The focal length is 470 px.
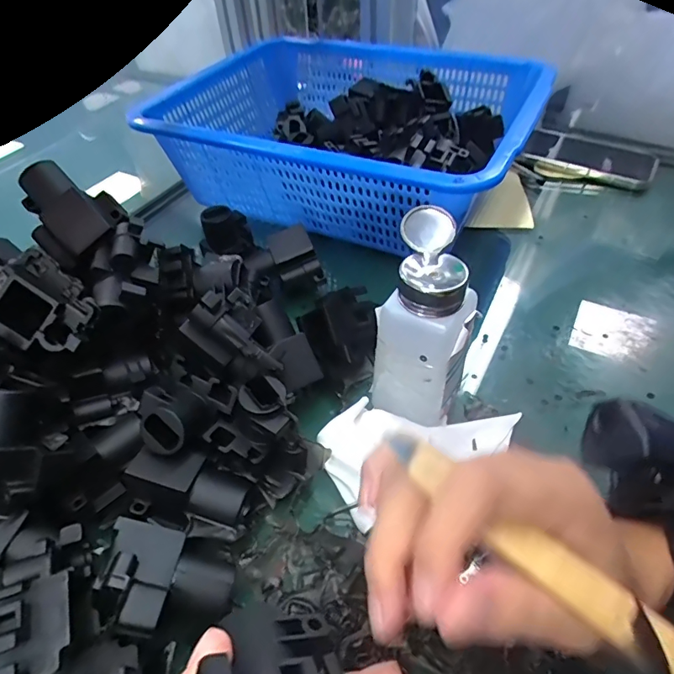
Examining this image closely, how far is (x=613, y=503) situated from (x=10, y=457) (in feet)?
1.019

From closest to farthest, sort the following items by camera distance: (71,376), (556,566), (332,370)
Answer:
(556,566) → (71,376) → (332,370)

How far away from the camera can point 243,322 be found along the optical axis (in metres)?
0.318

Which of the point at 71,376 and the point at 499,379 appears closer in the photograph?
the point at 71,376

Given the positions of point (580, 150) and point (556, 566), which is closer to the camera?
point (556, 566)

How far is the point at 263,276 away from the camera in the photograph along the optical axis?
43.4 cm

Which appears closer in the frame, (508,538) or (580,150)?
(508,538)

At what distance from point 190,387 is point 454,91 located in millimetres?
490

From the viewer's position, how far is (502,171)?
1.215 ft

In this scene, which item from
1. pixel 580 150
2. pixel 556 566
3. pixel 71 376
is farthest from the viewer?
pixel 580 150

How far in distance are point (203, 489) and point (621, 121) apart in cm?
66.9

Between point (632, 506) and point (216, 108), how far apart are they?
576 millimetres

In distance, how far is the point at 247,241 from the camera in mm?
458

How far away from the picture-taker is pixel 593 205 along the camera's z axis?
612 mm

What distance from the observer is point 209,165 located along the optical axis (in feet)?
1.619

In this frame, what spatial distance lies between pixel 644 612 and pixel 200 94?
0.610 meters

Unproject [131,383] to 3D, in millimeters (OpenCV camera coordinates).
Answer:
(-142, 32, 325)

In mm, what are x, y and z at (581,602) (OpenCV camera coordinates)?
(74, 81, 142)

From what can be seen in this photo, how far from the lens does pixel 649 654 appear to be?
5.33 inches

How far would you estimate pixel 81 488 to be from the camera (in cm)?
29.3

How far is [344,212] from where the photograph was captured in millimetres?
460

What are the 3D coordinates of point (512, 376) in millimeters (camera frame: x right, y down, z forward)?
(141, 32, 377)

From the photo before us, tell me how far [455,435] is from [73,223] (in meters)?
0.309
